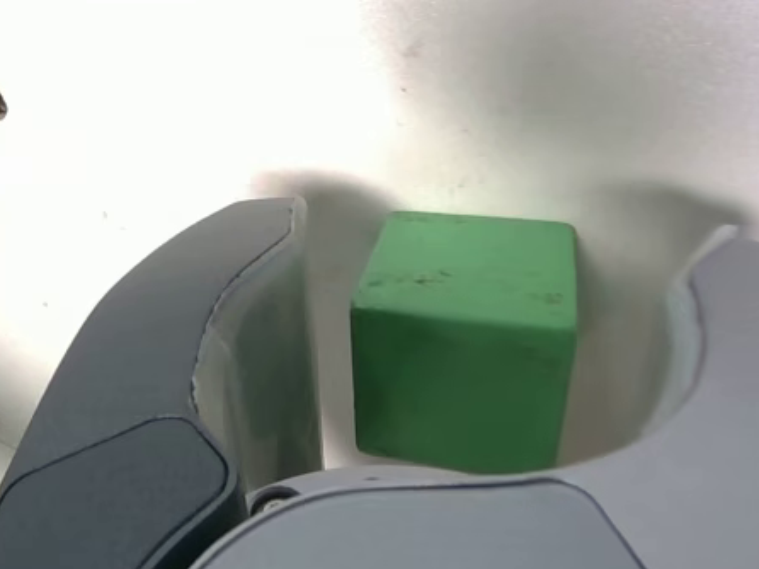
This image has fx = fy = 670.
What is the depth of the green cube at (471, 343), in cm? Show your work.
Physical size ≈ 4.0 cm
Edges: (351, 335), (575, 351)
Apparent size = √((575 - 351)² + (351 - 335)²) = 225 px
Distance from the camera = focal length · physical size / apparent size = 670 · 4.0 / 225 = 11.9 cm
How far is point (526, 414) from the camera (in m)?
0.123
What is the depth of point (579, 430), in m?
0.171
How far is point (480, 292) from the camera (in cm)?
12.4
